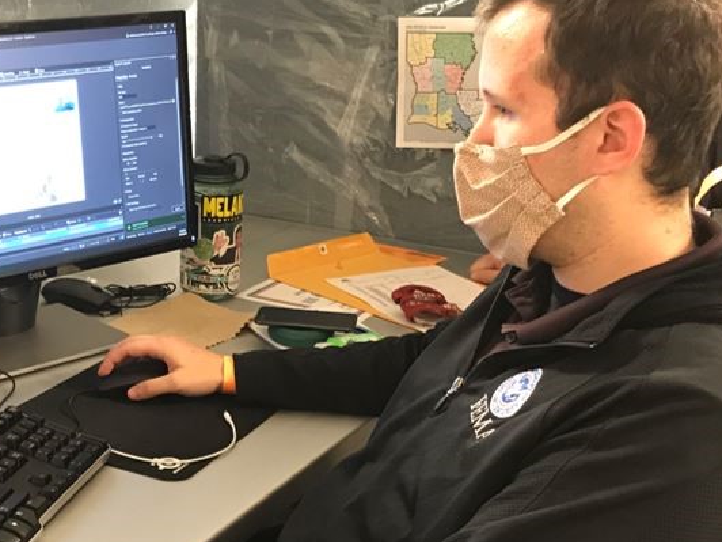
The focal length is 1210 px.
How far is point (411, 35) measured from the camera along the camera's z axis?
2.20 metres

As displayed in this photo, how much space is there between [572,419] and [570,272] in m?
0.23

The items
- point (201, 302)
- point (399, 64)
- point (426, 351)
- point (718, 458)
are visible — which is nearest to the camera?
point (718, 458)

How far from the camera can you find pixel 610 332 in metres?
1.14

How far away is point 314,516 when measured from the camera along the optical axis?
1.31m

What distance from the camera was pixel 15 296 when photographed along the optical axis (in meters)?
1.66

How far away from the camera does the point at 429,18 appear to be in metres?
2.19

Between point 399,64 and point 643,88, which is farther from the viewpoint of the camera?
point 399,64

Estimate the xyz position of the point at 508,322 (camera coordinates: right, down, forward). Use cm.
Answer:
(16, 6, 136)

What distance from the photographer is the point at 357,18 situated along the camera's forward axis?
2.24m

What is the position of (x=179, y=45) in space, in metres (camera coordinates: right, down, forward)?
(-0.26, -0.33, 1.75)

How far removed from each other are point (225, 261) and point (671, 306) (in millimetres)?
917

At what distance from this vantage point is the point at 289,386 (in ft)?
5.07

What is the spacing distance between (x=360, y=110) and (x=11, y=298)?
87 cm

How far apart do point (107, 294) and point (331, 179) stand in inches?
25.2

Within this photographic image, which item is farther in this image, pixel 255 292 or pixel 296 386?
pixel 255 292

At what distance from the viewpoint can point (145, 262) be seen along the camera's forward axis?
2088mm

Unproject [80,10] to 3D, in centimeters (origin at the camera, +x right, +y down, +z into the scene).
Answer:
(-49, -46, 210)

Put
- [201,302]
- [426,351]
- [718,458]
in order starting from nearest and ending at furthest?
[718,458] < [426,351] < [201,302]

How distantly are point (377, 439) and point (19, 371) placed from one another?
51 cm

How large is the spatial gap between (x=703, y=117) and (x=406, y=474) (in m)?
0.46

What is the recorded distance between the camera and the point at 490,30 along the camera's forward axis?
125 cm

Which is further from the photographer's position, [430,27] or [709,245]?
[430,27]
